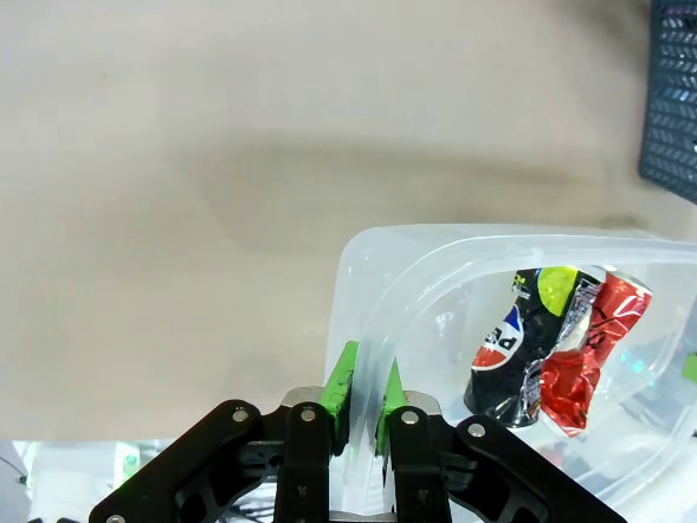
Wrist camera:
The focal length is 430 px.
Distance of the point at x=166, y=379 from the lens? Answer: 356 millimetres, roughly.
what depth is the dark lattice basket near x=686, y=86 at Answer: 327 millimetres, roughly.
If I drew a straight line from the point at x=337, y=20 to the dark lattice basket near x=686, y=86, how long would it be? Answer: Somewhere around 371 millimetres.
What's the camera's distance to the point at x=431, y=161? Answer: Around 358 millimetres.
